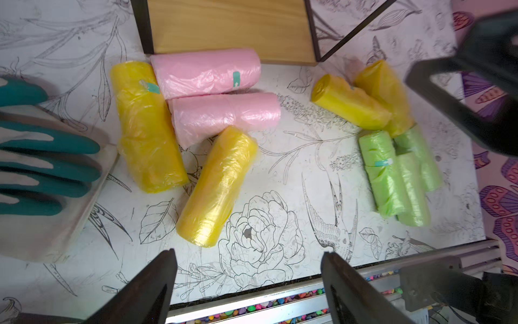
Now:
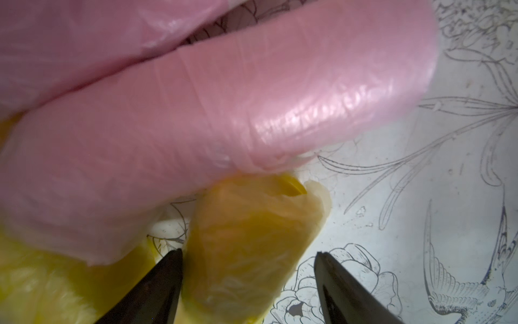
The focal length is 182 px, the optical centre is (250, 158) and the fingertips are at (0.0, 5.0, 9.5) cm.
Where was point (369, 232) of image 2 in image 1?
[279, 185]
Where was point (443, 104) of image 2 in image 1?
[297, 134]
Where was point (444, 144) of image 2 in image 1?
[301, 149]
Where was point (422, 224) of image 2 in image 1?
[301, 185]
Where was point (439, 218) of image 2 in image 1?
[307, 182]
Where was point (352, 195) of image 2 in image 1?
[270, 164]
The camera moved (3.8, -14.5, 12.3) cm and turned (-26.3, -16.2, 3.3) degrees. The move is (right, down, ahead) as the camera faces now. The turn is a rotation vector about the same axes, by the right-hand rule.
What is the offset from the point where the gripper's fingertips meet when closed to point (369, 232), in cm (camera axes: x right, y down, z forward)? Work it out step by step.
Match in image 1: (279, 185)
Lens distortion: small
With the camera's turn undone = (279, 185) rotated by (26.3, 16.2, -3.3) degrees = (339, 94)
Parallax in y = 94 - 232 = -138 px
Pixels from centre = 94 - 158 = -64 px
Depth = (focal length * move down - pixels from centre * move ahead) / parallax = (182 * (-14.5) - (-64) * 12.3) / (-138) = (-2639 - (-787.2)) / (-138) = -1851.8 / (-138) = 13.4 cm
Right of the camera ≈ 8.8 cm
Down from the camera ≈ 5.1 cm
Offset = (right, down, depth) - fingertips = (8.8, 5.1, 13.4) - (0.0, 5.0, 9.5) = (8.8, 0.1, 3.9) cm
Would the fingertips close on that exact spot? no
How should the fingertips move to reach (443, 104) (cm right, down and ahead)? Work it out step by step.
Match in image 1: (297, 134)
Lens distortion: small
With the camera's turn undone = (297, 134) rotated by (26.3, 16.2, -3.3) degrees = (372, 18)
Parallax in y = 18 - 104 = -86 px
Pixels from centre = 18 - 158 = -140 px
Depth = (focal length * move down - pixels from centre * move ahead) / parallax = (182 * (-14.5) - (-140) * 12.3) / (-86) = (-2639 - (-1722)) / (-86) = -917 / (-86) = 10.7 cm
Right of the camera ≈ 11.4 cm
Down from the camera ≈ -3.0 cm
Offset = (right, down, depth) - fingertips = (11.4, -3.0, 10.7) - (0.0, 5.0, 9.5) = (11.4, -8.0, 1.2) cm
Would the fingertips close on that exact spot? no
